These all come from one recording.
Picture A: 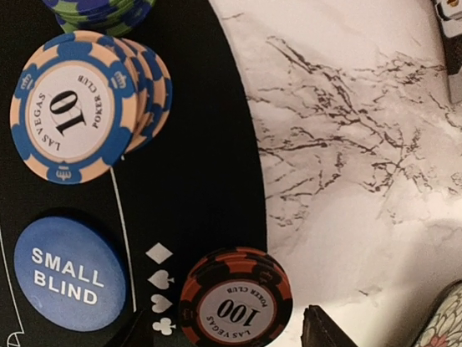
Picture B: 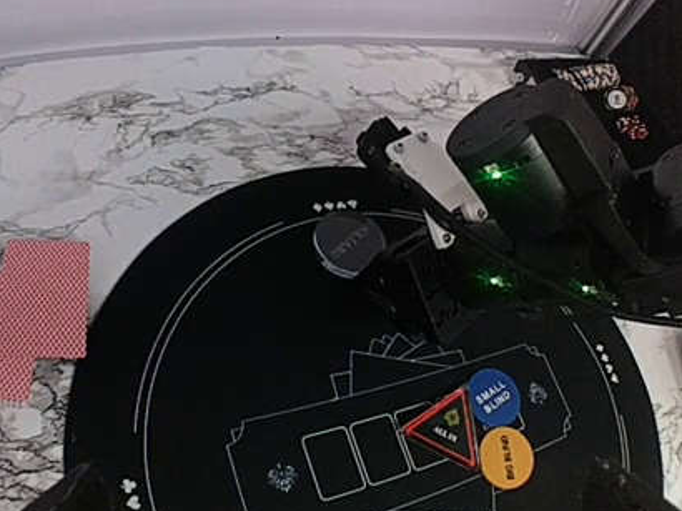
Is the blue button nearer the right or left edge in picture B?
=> right
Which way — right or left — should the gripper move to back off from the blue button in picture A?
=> right
